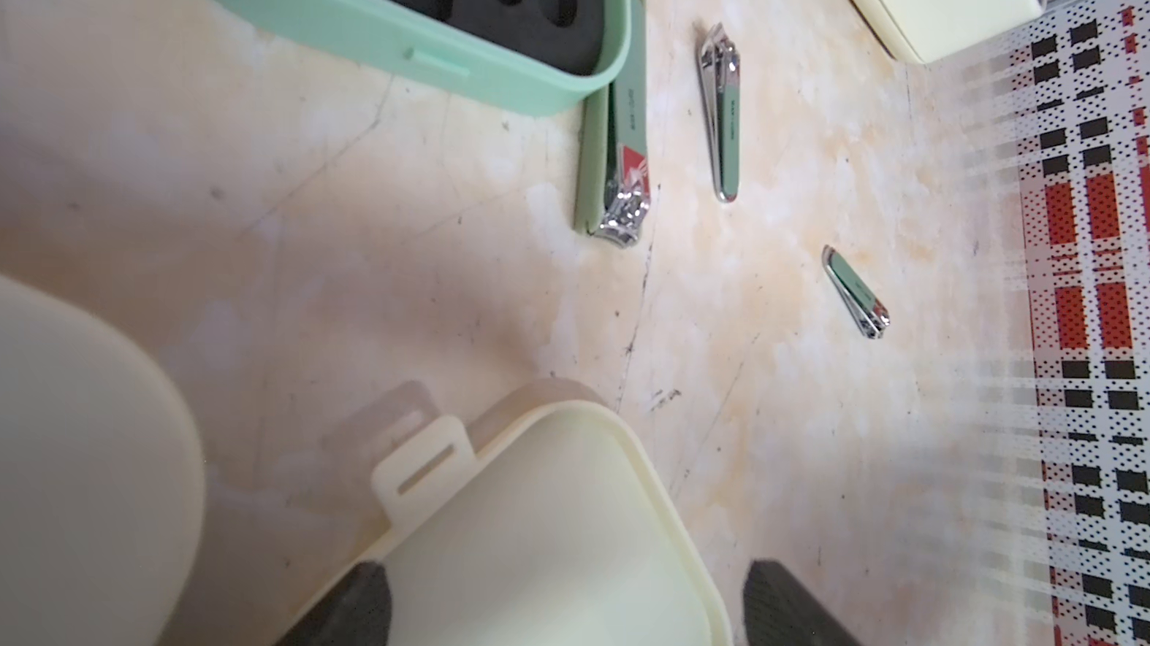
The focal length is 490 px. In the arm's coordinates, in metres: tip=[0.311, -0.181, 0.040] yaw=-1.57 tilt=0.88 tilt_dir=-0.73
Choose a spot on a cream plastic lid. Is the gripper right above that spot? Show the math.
Cream plastic lid: pixel (538, 477)
Where the gripper would land: (503, 559)
Offset right in the image ≈ 0.009 m
Offset up in the image ≈ 0.016 m
Image right, in the arm's axes = (cos(yaw), sin(yaw)) = (cos(-1.57), sin(-1.57)) = (0.001, -1.000)
Image up, in the arm's axes = (-sin(yaw), cos(yaw)) = (1.000, 0.001)
Move = offset right × image right + offset up × image up = 0.009 × (0.001, -1.000) + 0.016 × (1.000, 0.001) = (0.016, -0.009) m
Goal = tip + move = (0.311, -0.181) + (0.016, -0.009) = (0.327, -0.190) m
Distance to move = √(0.016² + (-0.009)²) = 0.018 m
Lined up (within 0.02 m)? 0.018 < 0.02, so yes
